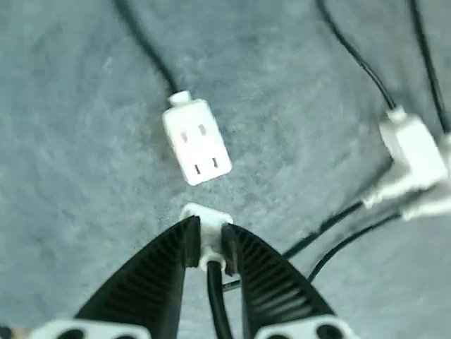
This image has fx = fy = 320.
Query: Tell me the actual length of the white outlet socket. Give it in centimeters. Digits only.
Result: 5.7
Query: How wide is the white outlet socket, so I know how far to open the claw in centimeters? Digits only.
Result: 3.1
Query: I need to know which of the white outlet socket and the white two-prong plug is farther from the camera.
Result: white outlet socket
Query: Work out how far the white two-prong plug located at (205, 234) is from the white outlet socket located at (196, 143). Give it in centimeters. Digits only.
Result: 7.7
